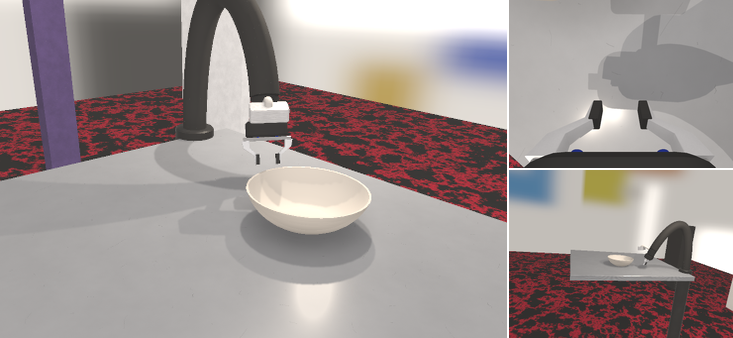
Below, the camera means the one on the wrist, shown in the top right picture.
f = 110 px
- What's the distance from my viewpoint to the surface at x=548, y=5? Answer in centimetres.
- 11.4 cm
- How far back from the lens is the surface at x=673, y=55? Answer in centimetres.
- 11.5 cm
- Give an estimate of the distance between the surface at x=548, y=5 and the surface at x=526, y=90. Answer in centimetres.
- 9.5 cm
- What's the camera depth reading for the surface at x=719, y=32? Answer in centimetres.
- 10.9 cm
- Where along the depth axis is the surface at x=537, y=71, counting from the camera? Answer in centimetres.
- 12.7 cm
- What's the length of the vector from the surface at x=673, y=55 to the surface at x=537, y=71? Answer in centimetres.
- 14.6 cm
